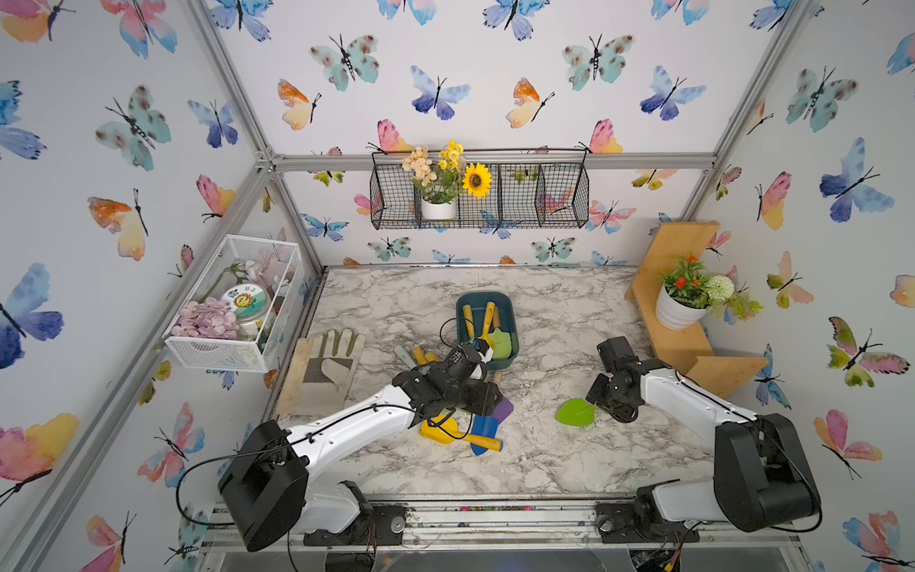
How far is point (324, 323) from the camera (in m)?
1.089
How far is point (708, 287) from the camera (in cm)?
87.2
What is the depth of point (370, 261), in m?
1.264
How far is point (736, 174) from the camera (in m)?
0.911
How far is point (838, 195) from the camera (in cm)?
65.0
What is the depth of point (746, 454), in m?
0.434
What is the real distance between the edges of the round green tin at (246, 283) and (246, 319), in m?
0.075
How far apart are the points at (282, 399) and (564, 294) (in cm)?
87.3
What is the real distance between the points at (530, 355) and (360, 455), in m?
0.507
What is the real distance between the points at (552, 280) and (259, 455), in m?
0.970
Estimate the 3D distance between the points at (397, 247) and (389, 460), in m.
0.674
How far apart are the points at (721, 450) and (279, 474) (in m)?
0.537
